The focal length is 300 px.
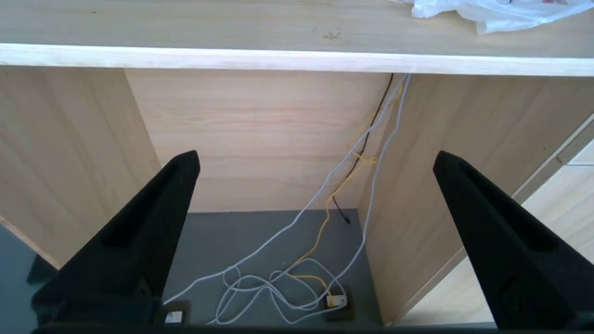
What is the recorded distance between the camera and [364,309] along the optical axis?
1091 millimetres

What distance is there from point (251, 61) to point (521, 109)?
0.462m

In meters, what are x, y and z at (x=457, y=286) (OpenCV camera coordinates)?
(0.379, 0.273, 0.749)

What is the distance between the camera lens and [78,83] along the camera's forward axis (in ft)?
2.041

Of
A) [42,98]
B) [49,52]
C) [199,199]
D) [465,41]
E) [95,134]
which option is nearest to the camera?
[49,52]

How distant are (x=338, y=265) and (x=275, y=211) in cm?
34.0

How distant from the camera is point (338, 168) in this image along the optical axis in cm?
113.5

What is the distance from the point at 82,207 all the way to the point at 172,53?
54.8cm

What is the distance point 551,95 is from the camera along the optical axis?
44.2 centimetres

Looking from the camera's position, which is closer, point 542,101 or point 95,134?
point 542,101

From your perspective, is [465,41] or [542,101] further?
[542,101]

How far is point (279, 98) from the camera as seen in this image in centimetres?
90.5

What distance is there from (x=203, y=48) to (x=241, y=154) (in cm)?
83.1

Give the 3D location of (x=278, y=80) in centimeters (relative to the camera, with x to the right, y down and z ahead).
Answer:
(-5.7, -25.7, 86.1)

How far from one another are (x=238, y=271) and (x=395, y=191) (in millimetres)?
634

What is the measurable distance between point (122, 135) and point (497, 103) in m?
0.846

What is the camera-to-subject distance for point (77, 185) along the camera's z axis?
2.009ft

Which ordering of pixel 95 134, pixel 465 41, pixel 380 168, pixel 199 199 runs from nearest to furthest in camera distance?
pixel 465 41 → pixel 95 134 → pixel 380 168 → pixel 199 199

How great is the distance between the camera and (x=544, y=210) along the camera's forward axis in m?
0.489

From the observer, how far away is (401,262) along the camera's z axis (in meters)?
0.920

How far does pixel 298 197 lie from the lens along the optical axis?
1.250 meters

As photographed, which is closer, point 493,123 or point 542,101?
point 542,101

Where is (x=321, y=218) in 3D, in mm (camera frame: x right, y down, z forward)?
(92, 190, 1291)
